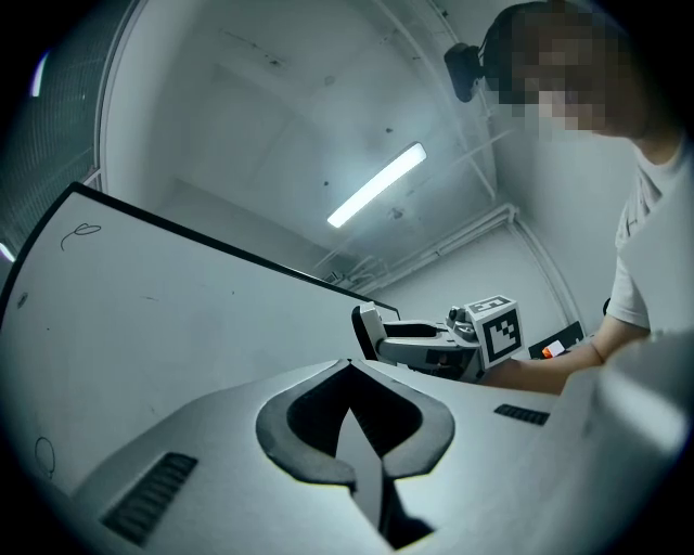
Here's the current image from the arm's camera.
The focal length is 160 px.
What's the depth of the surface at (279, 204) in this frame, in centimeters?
about 229.7 cm
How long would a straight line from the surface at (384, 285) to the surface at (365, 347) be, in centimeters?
about 297.5 cm
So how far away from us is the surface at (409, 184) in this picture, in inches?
about 87.7 in
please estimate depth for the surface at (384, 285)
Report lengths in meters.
about 3.106 m
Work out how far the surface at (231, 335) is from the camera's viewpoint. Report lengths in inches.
about 9.1 in
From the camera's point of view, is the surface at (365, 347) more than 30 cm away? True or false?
false
